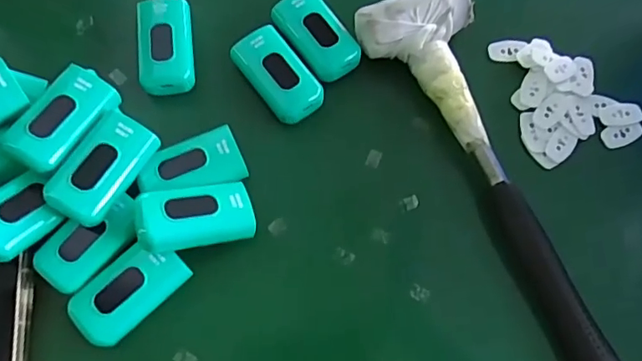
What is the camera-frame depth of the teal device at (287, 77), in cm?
35.1
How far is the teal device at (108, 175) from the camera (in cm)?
30.8
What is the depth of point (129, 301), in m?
0.292
